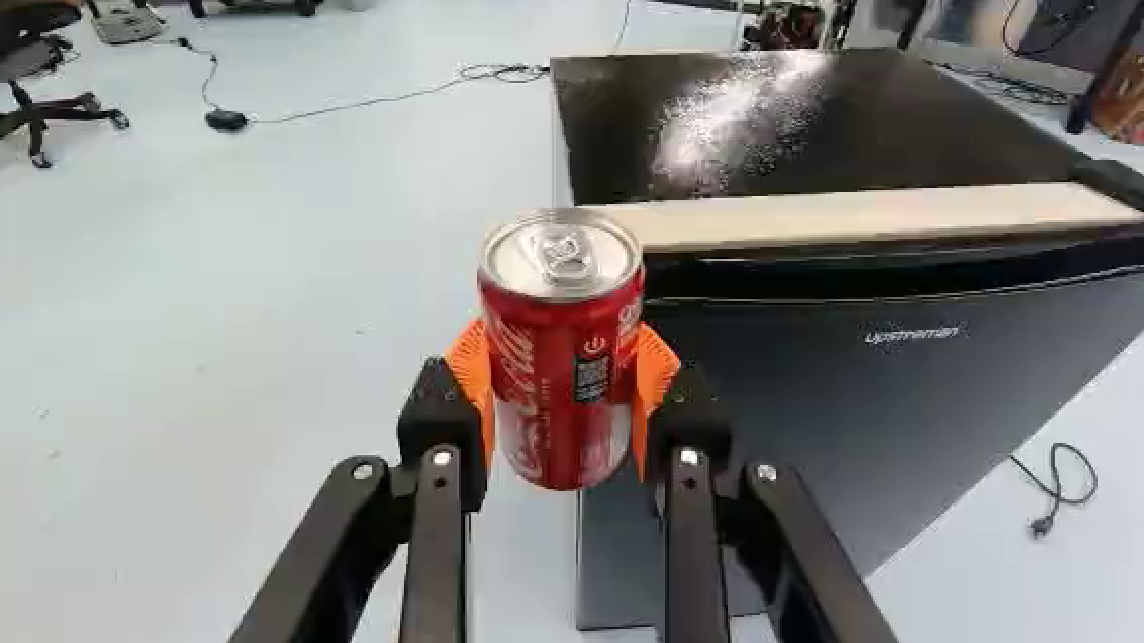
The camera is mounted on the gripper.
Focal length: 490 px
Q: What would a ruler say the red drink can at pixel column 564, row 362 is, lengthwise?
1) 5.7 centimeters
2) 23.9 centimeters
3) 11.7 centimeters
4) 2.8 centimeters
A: 3
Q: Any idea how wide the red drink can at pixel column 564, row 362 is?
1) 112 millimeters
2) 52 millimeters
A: 2
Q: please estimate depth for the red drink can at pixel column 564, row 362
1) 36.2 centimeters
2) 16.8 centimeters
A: 2
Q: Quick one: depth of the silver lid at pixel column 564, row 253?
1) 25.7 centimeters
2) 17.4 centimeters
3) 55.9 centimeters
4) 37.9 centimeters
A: 2
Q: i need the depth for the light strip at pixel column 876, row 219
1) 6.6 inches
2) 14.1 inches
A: 2
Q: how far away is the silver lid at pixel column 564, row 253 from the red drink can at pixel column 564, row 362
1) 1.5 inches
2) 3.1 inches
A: 1
